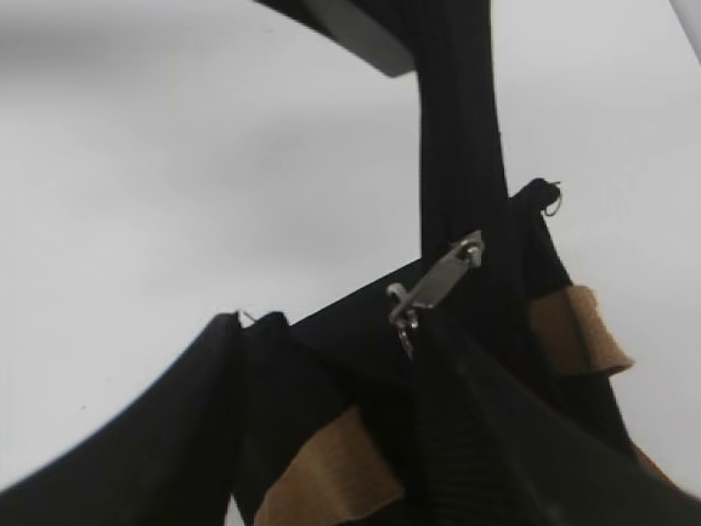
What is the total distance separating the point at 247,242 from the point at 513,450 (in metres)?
0.312

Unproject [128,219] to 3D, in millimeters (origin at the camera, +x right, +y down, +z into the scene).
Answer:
(-139, -27, 370)

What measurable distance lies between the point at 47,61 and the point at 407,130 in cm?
25.0

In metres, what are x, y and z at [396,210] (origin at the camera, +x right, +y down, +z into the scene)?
(0.031, -0.035, 0.393)

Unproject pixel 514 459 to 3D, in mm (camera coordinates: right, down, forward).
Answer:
(19, 23, 73)

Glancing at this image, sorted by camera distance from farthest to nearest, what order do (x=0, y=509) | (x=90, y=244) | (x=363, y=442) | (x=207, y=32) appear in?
(x=207, y=32)
(x=90, y=244)
(x=363, y=442)
(x=0, y=509)

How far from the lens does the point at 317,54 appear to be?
0.423 m

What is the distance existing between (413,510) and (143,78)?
345mm

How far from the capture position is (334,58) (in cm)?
42.3

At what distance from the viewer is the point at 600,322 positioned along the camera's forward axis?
200 millimetres

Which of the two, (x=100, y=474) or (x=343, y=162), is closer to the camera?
(x=100, y=474)

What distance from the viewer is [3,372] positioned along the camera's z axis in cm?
33.5

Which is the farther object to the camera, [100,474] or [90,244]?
[90,244]

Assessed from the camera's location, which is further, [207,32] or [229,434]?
[207,32]

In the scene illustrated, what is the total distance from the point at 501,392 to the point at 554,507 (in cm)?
2.7

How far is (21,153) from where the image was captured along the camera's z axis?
0.376 metres

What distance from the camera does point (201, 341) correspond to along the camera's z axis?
10.4 centimetres

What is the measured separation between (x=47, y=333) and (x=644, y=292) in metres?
0.369

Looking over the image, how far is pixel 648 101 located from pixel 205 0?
33.0 cm

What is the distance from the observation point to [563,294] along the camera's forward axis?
20.4 cm

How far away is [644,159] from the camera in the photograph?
42.4cm

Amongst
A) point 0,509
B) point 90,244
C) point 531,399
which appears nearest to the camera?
point 0,509

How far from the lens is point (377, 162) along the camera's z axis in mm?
403
